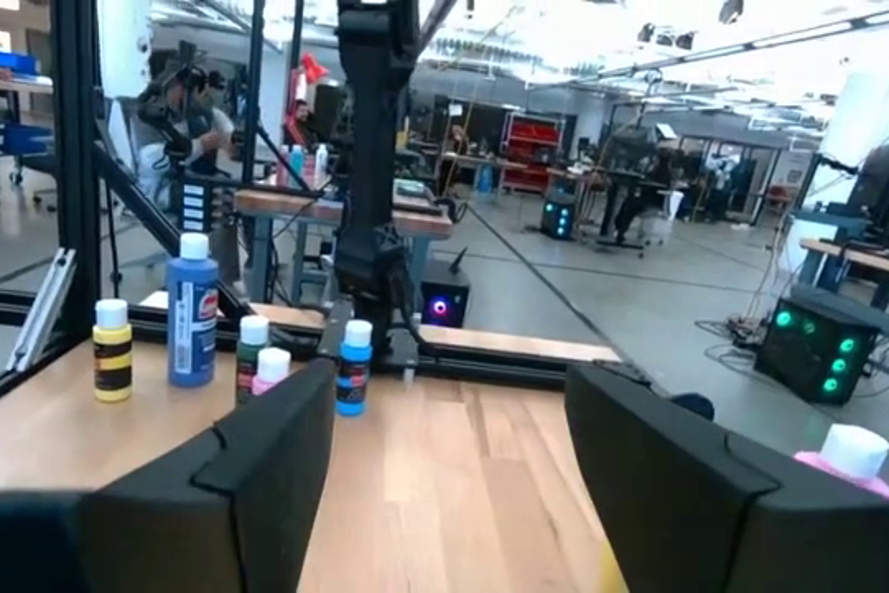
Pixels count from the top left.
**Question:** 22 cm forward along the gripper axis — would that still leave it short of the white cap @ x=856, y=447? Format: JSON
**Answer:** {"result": false}

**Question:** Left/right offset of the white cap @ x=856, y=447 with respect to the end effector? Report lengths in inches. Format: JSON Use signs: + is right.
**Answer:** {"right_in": 9.9}

